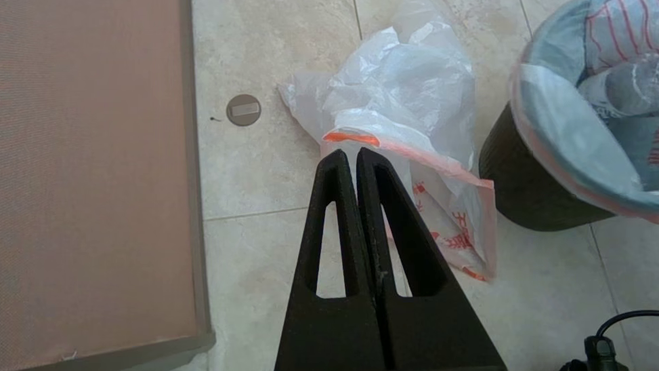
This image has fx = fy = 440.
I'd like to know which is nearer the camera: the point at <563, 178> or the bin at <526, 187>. point at <563, 178>
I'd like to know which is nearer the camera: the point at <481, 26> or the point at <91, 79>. point at <91, 79>
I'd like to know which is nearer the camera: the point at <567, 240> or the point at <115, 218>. point at <115, 218>
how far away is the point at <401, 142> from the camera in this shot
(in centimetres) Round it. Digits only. 43
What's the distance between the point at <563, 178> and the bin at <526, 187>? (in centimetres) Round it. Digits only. 11
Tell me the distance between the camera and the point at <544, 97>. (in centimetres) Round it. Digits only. 45
